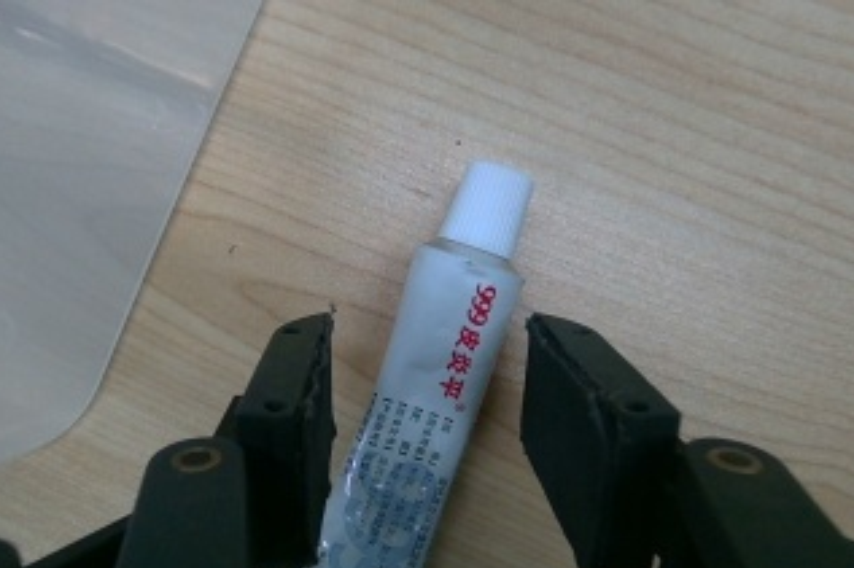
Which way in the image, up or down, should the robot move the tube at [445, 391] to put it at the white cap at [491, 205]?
Up
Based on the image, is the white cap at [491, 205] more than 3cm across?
No
